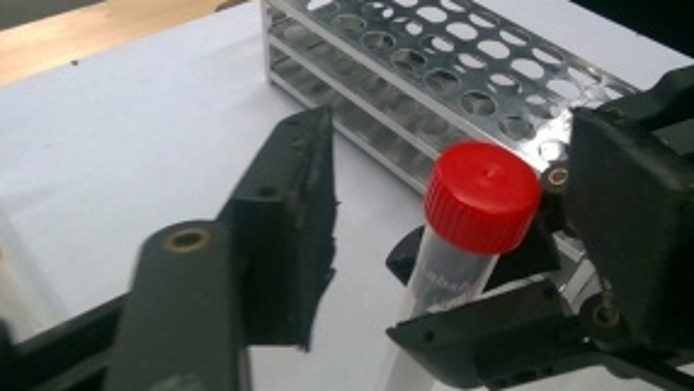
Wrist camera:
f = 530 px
the on-screen vertical direction for getting the perforated metal rack located at (435, 74) to the red cap located at (481, 200) is down
toward the perforated metal rack located at (435, 74), the camera-relative depth direction for the red cap located at (481, 200): farther
